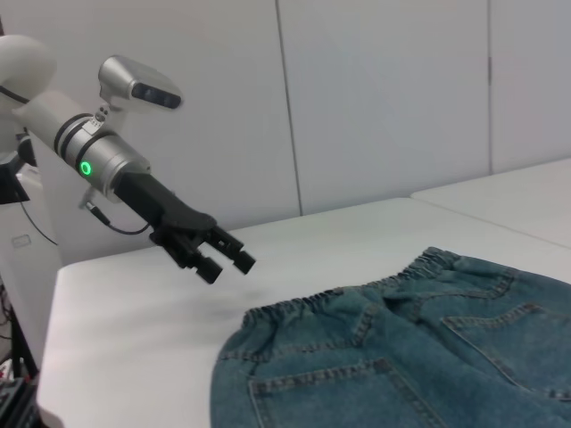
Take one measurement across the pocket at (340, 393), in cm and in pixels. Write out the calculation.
Real size ≈ 12.9 cm
Opposite edges: (251, 393), (416, 393)
Size in pixels = 416 − 251 = 165 px
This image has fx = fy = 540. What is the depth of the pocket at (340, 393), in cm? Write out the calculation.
Distance from the camera = focal length × real size / size in pixels = 540 × 12.9 / 165 = 42.2 cm
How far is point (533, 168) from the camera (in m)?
1.091
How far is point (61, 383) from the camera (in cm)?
48.9
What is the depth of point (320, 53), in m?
0.889
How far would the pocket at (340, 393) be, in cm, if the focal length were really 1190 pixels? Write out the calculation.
Distance from the camera = focal length × real size / size in pixels = 1190 × 12.9 / 165 = 93.0 cm
